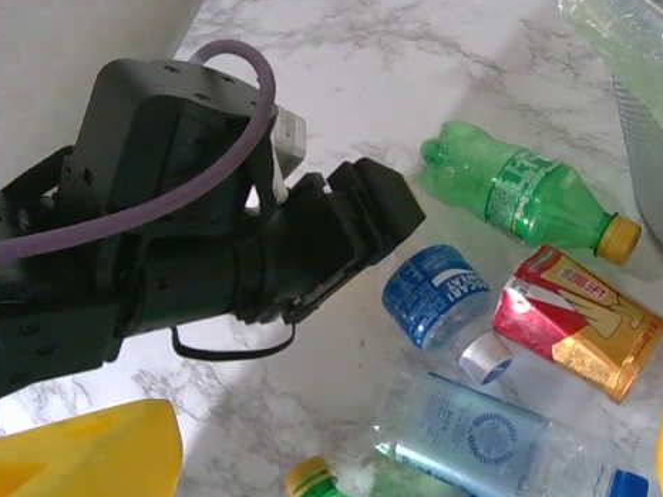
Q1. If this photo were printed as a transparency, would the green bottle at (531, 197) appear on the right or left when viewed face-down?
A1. left

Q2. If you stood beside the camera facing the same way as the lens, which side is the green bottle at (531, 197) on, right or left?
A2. right

